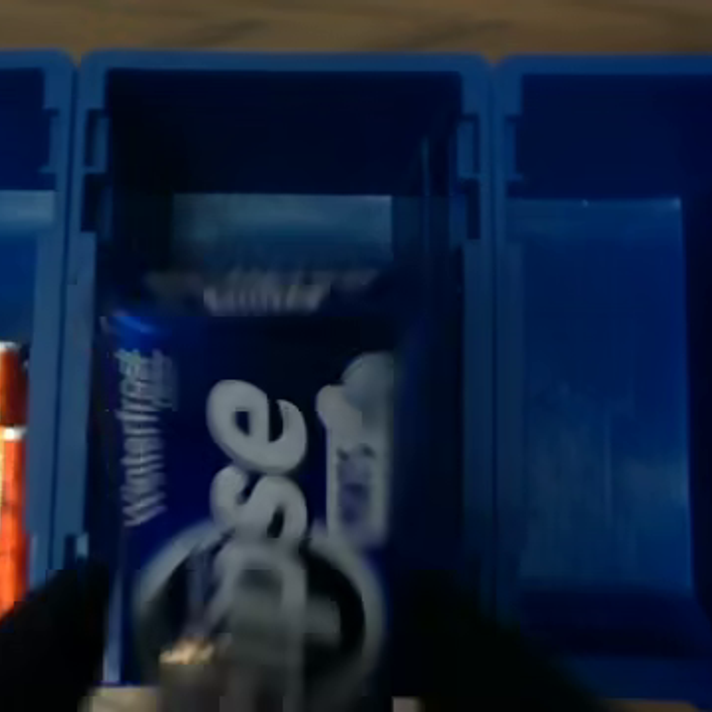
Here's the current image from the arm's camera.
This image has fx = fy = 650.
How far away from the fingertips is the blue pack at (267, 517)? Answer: 0.6 inches
